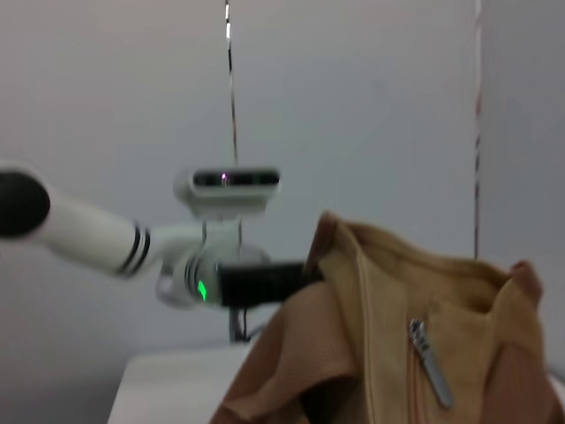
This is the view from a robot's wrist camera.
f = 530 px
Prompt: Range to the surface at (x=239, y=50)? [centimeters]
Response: 85.1 centimeters

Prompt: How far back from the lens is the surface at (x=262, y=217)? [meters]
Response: 0.893 meters

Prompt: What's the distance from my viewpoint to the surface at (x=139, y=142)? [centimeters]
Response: 83.6 centimeters

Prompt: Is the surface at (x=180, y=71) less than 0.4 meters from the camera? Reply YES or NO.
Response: NO

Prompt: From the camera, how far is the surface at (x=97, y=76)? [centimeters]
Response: 81.4 centimeters

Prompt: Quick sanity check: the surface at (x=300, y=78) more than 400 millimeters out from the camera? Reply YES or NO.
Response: YES

